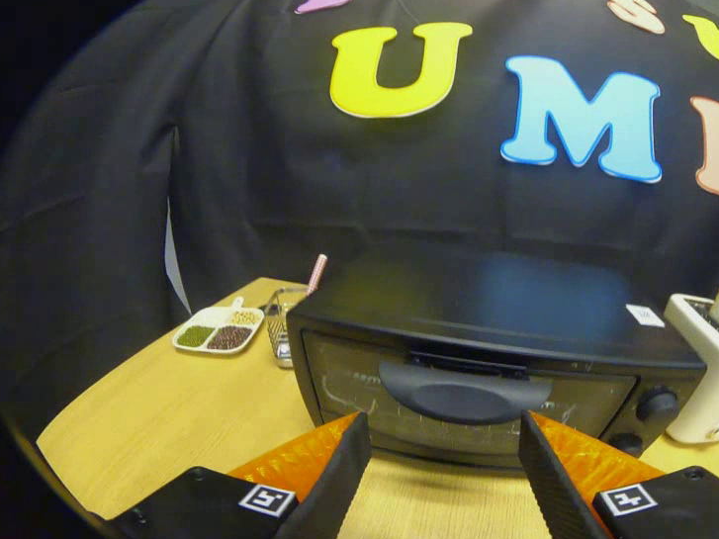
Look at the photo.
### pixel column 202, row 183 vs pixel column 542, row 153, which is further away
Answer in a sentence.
Pixel column 202, row 183 is farther.

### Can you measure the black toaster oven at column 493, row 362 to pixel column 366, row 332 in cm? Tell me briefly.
Just about 7.8 cm.

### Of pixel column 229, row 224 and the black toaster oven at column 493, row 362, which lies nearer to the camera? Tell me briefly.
The black toaster oven at column 493, row 362.

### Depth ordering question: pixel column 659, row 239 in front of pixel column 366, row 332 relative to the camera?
No

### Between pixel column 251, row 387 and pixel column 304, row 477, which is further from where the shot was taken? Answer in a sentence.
I think pixel column 251, row 387.

